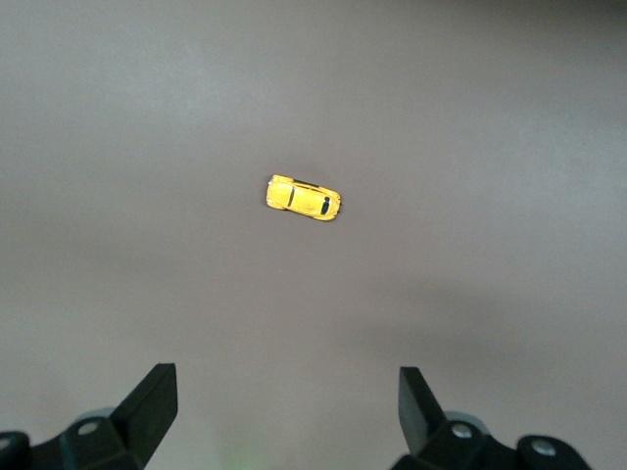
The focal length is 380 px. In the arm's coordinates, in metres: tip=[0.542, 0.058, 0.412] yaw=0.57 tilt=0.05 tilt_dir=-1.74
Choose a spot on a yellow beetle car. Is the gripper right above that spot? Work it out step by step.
Yellow beetle car: pixel (292, 195)
Spot straight below the gripper: (315, 233)
Gap right in the picture ~ -0.030 m
Gap up in the picture ~ 0.060 m
Picture right, in the arm's axes = (cos(yaw), sin(yaw)) = (cos(0.57), sin(0.57)) = (0.842, 0.540)
Picture up, in the arm's axes = (-sin(yaw), cos(yaw)) = (-0.540, 0.842)
Move = gap right * picture right + gap up * picture up = -0.030 * (0.842, 0.540) + 0.060 * (-0.540, 0.842) = (-0.058, 0.034) m
Target = tip + move = (0.542, 0.058) + (-0.058, 0.034) = (0.484, 0.092) m
Length of the move = sqrt((-0.058)**2 + 0.034**2) = 0.067 m
Lined up (within 0.02 m)? 0.067 >= 0.02, so no
